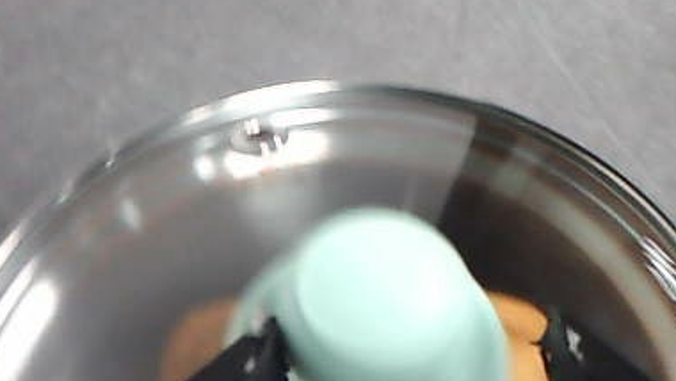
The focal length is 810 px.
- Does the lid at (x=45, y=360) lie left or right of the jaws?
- Left
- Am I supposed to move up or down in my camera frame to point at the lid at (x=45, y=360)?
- Down
